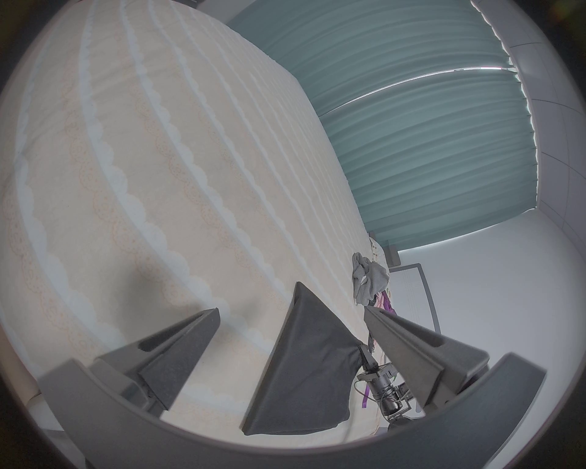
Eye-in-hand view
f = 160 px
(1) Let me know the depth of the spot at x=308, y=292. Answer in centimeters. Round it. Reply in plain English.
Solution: The camera is separated from the spot at x=308, y=292 by 25 cm.
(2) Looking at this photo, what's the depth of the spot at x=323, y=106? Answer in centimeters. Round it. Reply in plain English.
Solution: The depth of the spot at x=323, y=106 is 119 cm.
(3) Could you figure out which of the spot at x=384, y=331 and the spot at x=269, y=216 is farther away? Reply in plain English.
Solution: Between the spot at x=384, y=331 and the spot at x=269, y=216, the one lying at greater depth is the spot at x=269, y=216.
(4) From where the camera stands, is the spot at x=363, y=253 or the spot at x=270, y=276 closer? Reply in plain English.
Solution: Out of the spot at x=363, y=253 and the spot at x=270, y=276, closest to the camera is the spot at x=270, y=276.
